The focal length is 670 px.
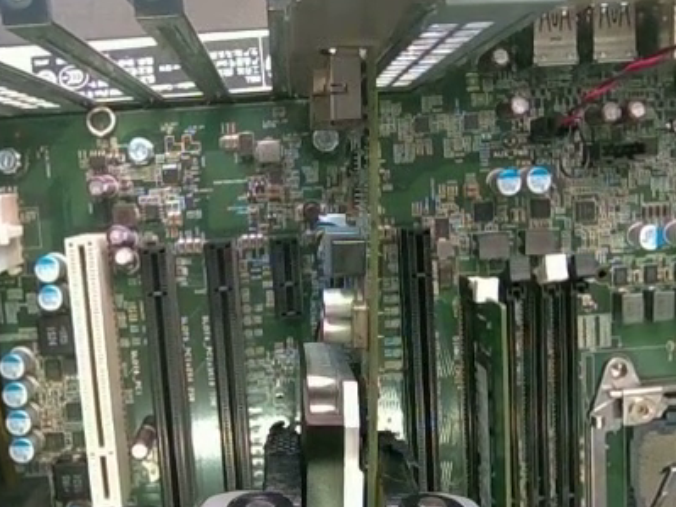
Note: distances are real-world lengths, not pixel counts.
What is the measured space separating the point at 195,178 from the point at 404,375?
0.092 meters

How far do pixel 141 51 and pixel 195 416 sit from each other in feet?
0.412

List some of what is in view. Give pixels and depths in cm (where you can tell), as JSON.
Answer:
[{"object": "green motherboard", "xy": [202, 175], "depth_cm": 21.0}, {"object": "gpu", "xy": [332, 412]}]

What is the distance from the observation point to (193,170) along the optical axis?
209 mm

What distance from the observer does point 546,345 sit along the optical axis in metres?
0.223

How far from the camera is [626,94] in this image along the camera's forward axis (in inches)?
8.50

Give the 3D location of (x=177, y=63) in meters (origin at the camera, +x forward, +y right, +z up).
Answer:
(0.141, -0.035, 0.041)

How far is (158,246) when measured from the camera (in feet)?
0.682

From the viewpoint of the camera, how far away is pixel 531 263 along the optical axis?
209mm

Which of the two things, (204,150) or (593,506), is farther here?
(593,506)

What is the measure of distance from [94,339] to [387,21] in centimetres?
13.9

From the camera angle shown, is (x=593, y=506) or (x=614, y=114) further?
(x=593, y=506)

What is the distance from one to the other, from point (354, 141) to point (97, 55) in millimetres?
97

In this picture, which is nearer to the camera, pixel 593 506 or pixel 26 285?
pixel 26 285

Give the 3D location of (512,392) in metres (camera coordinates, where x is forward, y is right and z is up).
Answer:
(0.223, 0.057, -0.046)

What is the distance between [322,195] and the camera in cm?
21.4

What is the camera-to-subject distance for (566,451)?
228 mm

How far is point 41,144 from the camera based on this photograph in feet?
0.669
